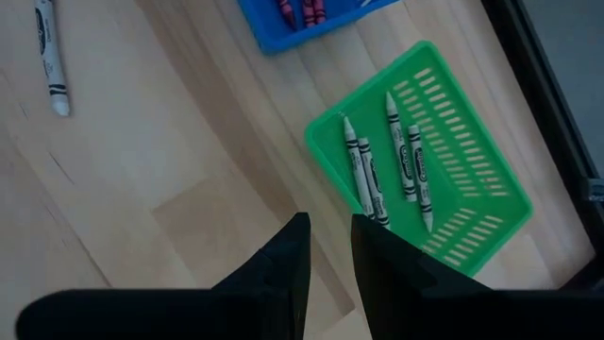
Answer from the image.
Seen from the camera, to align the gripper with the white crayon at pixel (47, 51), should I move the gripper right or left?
left
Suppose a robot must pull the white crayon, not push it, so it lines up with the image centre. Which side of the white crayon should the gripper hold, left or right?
right
